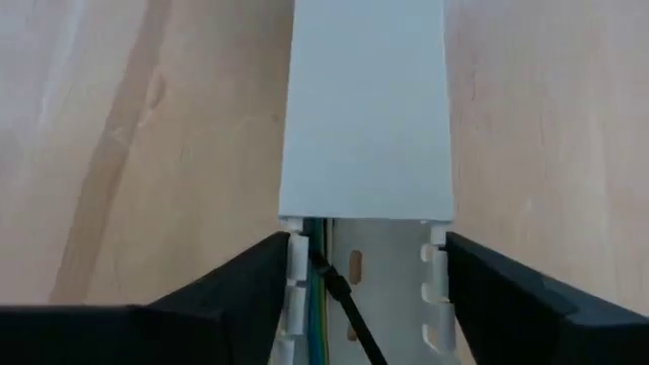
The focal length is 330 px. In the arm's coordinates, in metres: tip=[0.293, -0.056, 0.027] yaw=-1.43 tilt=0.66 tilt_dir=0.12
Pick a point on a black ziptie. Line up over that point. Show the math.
Black ziptie: at (358, 320)
Going straight down, the gripper lands at: (350, 252)
Error right in the picture ≈ 0.001 m
Error up in the picture ≈ -0.026 m
Picture right, in the arm's axes = (cos(yaw), sin(yaw)) = (cos(-1.43), sin(-1.43)) = (0.140, -0.990)
Picture up, in the arm's axes = (-sin(yaw), cos(yaw)) = (0.990, 0.140)
Move = error right × picture right + error up × picture up = 0.001 × (0.140, -0.990) + (-0.026) × (0.990, 0.140) = (-0.026, -0.005) m
Goal = tip + move = (0.293, -0.056) + (-0.026, -0.005) = (0.267, -0.061) m
Distance to move = √((-0.026)² + (-0.005)²) = 0.026 m
Already lined up (within 0.02 m)? 0.026 ≥ 0.02, so no
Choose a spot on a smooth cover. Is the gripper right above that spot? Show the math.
Smooth cover: at (366, 112)
Going straight down, the gripper lands at: (350, 252)
Error right in the picture ≈ 0.002 m
Error up in the picture ≈ 0.035 m
Picture right, in the arm's axes = (cos(yaw), sin(yaw)) = (cos(-1.43), sin(-1.43)) = (0.140, -0.990)
Picture up, in the arm's axes = (-sin(yaw), cos(yaw)) = (0.990, 0.140)
Move = error right × picture right + error up × picture up = 0.002 × (0.140, -0.990) + 0.035 × (0.990, 0.140) = (0.035, 0.003) m
Goal = tip + move = (0.293, -0.056) + (0.035, 0.003) = (0.328, -0.053) m
Distance to move = √(0.035² + 0.003²) = 0.035 m
Lined up (within 0.02 m)? 0.035 ≥ 0.02, so no
